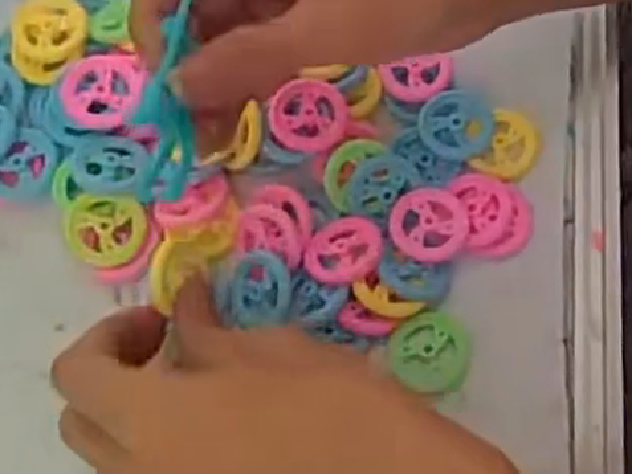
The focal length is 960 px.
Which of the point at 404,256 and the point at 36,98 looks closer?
the point at 404,256

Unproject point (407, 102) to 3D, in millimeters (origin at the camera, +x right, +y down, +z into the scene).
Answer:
(36, -54, 383)

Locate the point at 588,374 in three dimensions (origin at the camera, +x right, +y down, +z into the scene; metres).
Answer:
(0.103, 0.052, 0.355)

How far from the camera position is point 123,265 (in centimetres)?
37.7

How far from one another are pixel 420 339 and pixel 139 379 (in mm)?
106

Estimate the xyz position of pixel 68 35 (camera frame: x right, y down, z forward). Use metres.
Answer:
(-0.099, -0.081, 0.401)

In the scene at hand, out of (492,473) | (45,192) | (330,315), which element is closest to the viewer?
(492,473)

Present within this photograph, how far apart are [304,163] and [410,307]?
7.0 centimetres

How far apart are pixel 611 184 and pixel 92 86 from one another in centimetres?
20.6

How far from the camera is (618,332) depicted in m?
0.36

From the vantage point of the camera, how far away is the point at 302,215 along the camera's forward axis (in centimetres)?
36.7

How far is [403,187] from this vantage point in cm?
36.6

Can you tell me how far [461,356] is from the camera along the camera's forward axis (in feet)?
1.14

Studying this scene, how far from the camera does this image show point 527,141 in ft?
1.24

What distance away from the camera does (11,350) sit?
0.38m

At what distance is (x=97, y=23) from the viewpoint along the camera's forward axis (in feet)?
1.33

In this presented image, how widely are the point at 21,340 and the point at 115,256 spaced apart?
47 mm

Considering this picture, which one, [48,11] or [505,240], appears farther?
[48,11]

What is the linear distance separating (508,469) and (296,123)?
0.16 metres

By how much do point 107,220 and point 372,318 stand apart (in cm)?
10.8

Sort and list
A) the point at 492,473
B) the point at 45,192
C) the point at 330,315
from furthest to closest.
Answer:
the point at 45,192 > the point at 330,315 > the point at 492,473

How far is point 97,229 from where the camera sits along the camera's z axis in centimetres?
37.5

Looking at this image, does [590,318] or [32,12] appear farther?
[32,12]
